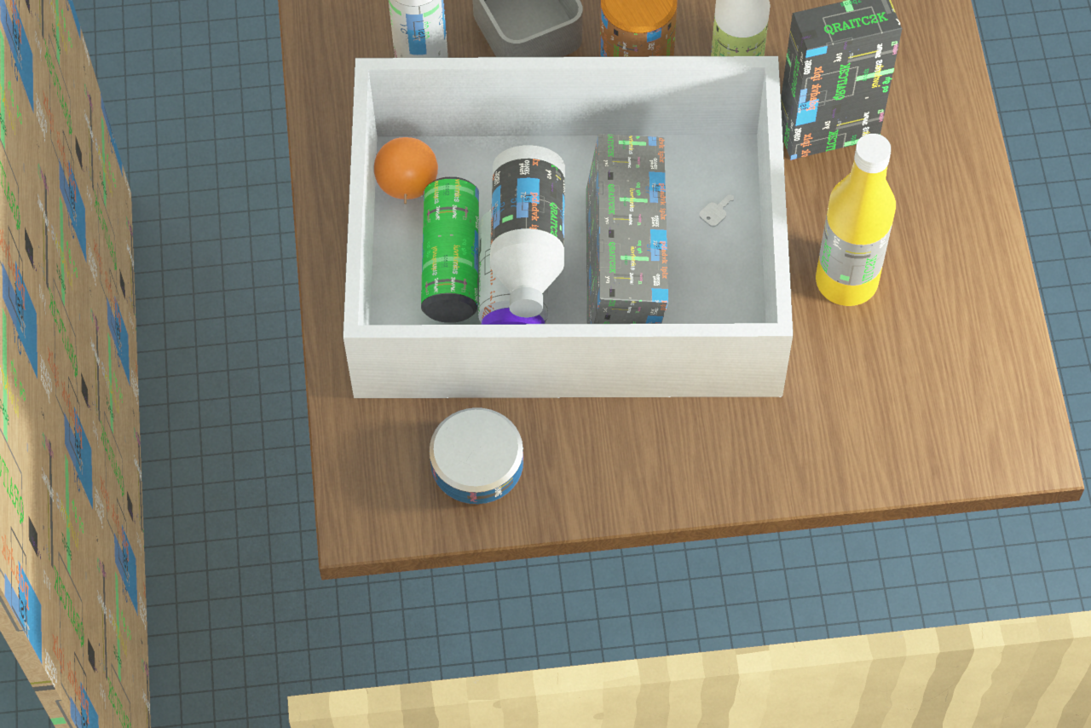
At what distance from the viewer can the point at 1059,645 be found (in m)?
1.846

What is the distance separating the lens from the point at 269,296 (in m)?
3.311

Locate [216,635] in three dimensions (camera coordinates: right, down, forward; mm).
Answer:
(-415, 343, 3086)

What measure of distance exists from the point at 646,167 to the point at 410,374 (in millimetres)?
293

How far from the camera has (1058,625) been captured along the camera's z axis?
183.9 centimetres

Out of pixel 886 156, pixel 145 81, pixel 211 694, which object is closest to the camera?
pixel 886 156

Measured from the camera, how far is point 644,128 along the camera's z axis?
240.0 cm

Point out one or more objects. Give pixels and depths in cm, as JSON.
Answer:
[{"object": "bottle", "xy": [528, 224], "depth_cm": 220.9}, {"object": "key", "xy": [715, 211], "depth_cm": 236.7}]

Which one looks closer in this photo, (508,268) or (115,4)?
(508,268)

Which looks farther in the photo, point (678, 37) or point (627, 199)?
point (678, 37)

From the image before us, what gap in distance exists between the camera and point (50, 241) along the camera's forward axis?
2.625 m

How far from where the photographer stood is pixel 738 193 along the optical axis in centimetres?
238.0

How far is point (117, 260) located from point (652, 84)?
1067 millimetres

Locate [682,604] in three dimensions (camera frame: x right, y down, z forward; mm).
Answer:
(173, 305, 3099)

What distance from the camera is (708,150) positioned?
2.403 meters

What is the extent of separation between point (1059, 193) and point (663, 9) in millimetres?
1189

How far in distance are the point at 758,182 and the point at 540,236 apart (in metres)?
0.285

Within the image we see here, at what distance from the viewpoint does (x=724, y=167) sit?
7.854ft
